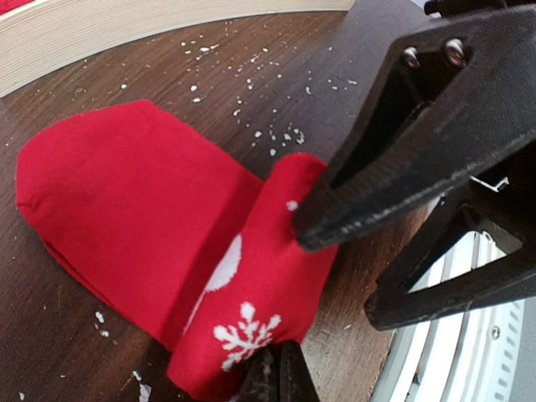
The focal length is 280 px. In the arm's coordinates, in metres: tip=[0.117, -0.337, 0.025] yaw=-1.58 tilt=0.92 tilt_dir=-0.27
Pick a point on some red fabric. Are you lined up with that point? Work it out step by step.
Red fabric: at (172, 234)
Spot straight below the gripper: (265, 350)
Error right in the picture ~ -0.042 m
Error up in the picture ~ 0.045 m
Picture right, in the arm's axes = (cos(yaw), sin(yaw)) = (cos(-1.58), sin(-1.58)) = (-0.009, -1.000)
Picture up, in the arm's axes = (-sin(yaw), cos(yaw)) = (1.000, -0.009)
Move = error right * picture right + error up * picture up = -0.042 * (-0.009, -1.000) + 0.045 * (1.000, -0.009) = (0.045, 0.042) m
New position = tip + move = (0.117, -0.337) + (0.045, 0.042) = (0.162, -0.295) m
Distance to move = sqrt(0.045**2 + 0.042**2) = 0.062 m
Lined up (within 0.02 m)? 0.062 >= 0.02, so no
